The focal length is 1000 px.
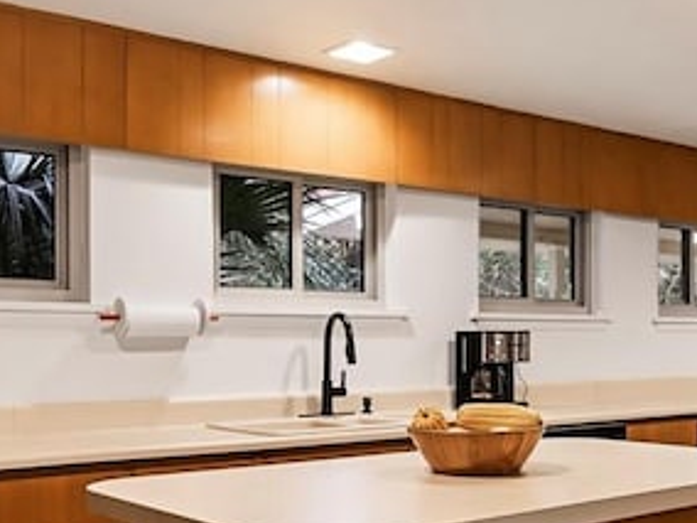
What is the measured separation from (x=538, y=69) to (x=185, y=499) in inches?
111

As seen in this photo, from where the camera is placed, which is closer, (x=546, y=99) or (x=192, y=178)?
(x=192, y=178)

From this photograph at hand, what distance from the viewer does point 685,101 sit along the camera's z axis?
4559mm

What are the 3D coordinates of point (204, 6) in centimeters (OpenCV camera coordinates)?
(-46, -82, 337)

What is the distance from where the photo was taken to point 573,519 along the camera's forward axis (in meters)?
1.64

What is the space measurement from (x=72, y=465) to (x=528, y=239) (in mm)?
2846

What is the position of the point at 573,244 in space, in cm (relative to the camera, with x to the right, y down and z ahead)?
(119, -9, 523)

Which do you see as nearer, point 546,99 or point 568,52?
point 568,52

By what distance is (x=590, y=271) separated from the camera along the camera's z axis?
514 centimetres

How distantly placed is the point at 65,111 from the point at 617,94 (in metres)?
2.35

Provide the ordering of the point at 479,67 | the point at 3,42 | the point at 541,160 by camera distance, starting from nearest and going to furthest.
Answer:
the point at 3,42, the point at 479,67, the point at 541,160

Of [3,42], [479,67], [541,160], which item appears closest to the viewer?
[3,42]

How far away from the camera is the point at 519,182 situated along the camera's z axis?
186 inches

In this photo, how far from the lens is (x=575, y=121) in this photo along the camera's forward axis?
495cm

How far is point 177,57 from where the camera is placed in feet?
12.2

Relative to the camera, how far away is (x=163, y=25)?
3.57 metres

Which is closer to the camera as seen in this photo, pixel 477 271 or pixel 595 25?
pixel 595 25

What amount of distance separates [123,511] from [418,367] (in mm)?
2722

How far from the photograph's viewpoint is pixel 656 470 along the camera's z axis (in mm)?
2058

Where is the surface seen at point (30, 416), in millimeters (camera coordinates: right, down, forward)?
(-1041, 514, 3349)

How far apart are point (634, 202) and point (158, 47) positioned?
2.69 meters

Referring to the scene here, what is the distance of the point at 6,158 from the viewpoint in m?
3.56

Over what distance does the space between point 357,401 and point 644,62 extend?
1.77 metres
